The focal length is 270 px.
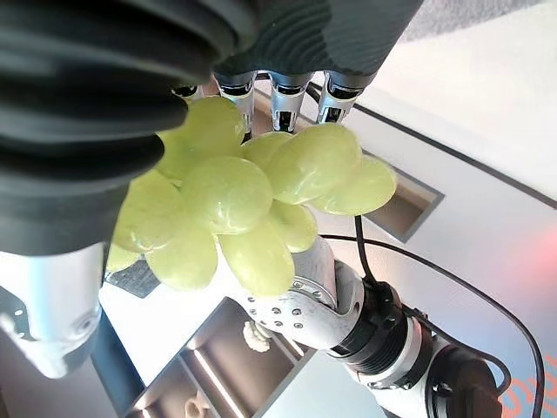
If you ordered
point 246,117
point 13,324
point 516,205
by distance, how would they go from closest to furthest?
point 13,324 < point 246,117 < point 516,205

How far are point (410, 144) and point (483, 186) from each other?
1.240 ft

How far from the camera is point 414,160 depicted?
4.543 feet

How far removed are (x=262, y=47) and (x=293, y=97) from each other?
0.240 feet

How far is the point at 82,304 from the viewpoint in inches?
3.06

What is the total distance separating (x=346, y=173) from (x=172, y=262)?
66 millimetres

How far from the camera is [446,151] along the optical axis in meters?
1.346

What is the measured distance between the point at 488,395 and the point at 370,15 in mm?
254

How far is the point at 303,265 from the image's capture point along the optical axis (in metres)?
0.183

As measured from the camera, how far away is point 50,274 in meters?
0.064

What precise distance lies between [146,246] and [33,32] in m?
0.062

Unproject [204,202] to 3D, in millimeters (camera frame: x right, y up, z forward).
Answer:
(-20, 7, 88)

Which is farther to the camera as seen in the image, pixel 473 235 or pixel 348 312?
pixel 473 235

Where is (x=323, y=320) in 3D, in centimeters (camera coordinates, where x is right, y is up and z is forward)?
(4.0, -6.7, 19.3)

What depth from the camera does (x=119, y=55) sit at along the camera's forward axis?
0.042 m

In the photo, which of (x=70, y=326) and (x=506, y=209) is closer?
(x=70, y=326)

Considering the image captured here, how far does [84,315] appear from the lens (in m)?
0.082

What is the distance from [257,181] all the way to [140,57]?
0.163 ft

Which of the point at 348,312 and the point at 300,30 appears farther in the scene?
the point at 348,312

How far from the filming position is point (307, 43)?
0.270ft

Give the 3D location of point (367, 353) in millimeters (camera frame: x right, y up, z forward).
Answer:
(76, -96, 208)

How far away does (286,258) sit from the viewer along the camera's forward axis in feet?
0.363

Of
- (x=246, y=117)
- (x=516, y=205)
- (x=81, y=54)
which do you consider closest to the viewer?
(x=81, y=54)
